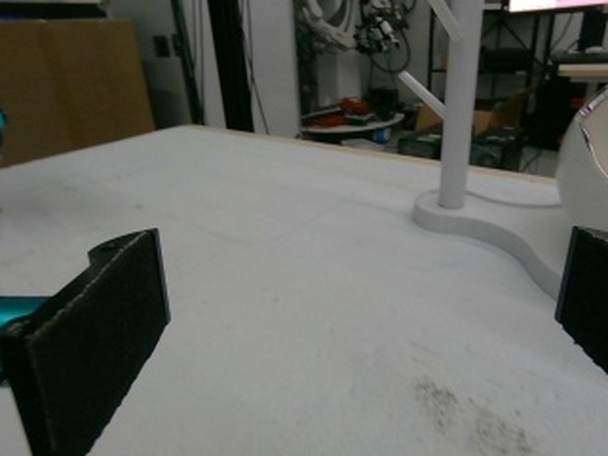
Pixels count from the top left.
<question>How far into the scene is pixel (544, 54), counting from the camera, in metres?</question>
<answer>2.615 metres, roughly.</answer>
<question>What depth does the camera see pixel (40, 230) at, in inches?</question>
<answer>That's 14.7 inches.</answer>
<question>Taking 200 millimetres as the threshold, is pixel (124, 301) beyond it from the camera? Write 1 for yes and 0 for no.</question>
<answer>0</answer>
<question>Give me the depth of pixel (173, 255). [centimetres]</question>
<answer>It's 31.2 centimetres away.</answer>
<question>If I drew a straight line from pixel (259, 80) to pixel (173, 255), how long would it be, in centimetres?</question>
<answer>Roughly 239.6 centimetres.</answer>
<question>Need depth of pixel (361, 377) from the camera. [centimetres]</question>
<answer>The camera is 19.0 centimetres from pixel (361, 377).</answer>
